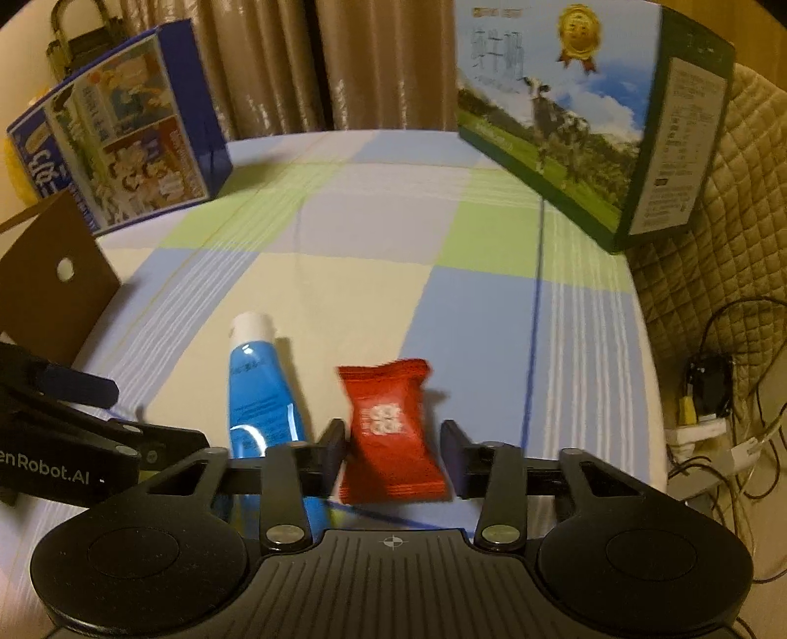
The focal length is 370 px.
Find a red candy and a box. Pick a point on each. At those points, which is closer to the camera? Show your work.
Red candy: at (389, 462), depth ≈ 13.7 cm
Box: at (599, 101), depth ≈ 19.3 cm
Comparison: 13.7 < 19.3
Closer to the camera: red candy
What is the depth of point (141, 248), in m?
0.332
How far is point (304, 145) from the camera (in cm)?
45.1
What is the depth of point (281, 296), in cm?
25.6
